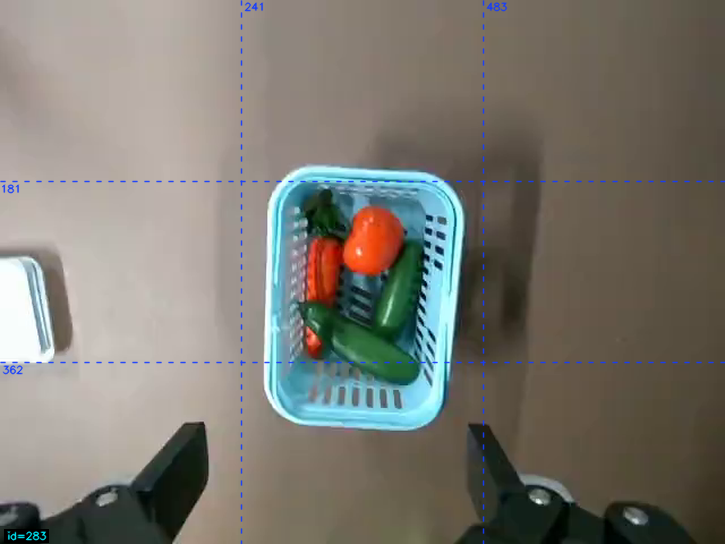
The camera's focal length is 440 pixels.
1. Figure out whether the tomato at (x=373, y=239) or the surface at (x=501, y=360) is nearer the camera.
the tomato at (x=373, y=239)
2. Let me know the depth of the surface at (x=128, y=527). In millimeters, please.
around 83 millimetres
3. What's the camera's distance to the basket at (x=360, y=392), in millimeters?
around 532 millimetres
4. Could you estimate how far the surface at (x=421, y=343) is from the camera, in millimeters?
around 559 millimetres
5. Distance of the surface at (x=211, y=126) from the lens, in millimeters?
around 576 millimetres
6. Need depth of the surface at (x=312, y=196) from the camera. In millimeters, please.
around 537 millimetres
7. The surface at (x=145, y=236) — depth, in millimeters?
around 600 millimetres
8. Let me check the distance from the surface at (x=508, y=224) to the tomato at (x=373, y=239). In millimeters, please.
around 203 millimetres
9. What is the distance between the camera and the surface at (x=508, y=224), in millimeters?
around 596 millimetres
